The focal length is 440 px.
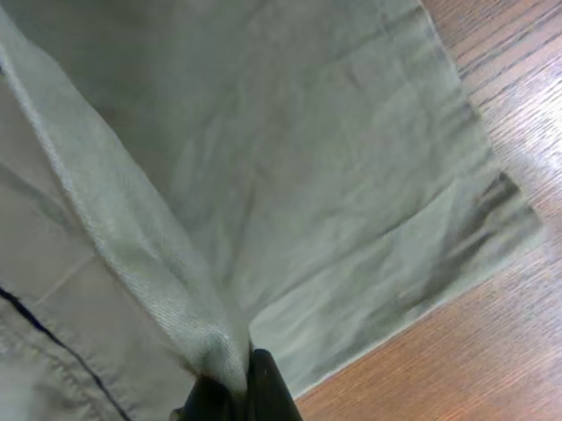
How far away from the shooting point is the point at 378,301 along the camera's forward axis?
10.51 inches

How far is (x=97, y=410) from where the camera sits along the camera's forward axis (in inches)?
10.20

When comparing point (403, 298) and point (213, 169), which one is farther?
point (403, 298)

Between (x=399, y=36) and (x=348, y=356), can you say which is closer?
(x=399, y=36)

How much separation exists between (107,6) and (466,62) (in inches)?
7.35

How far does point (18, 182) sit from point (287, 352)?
185 mm

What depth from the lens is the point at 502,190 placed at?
259 mm

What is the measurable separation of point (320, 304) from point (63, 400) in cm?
17.0

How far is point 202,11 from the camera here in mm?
216

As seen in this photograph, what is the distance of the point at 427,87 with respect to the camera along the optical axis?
0.239 meters

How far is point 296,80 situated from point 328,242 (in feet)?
0.300

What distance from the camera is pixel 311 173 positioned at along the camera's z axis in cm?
24.3

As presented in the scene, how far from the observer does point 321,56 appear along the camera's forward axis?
0.229m

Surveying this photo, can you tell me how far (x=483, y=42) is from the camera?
9.34 inches

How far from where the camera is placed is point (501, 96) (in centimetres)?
24.6

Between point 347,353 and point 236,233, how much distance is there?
0.105 m

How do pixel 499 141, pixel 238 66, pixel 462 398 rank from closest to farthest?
pixel 238 66, pixel 499 141, pixel 462 398

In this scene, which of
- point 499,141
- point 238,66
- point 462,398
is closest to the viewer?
point 238,66

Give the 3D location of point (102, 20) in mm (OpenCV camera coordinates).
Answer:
(-89, -95, 211)

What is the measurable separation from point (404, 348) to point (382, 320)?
0.086 ft

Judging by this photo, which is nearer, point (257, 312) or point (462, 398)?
point (257, 312)

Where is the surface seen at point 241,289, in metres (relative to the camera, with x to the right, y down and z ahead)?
(-0.023, 0.046, 0.253)

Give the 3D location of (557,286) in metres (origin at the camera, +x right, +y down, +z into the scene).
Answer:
(0.170, 0.048, 0.280)
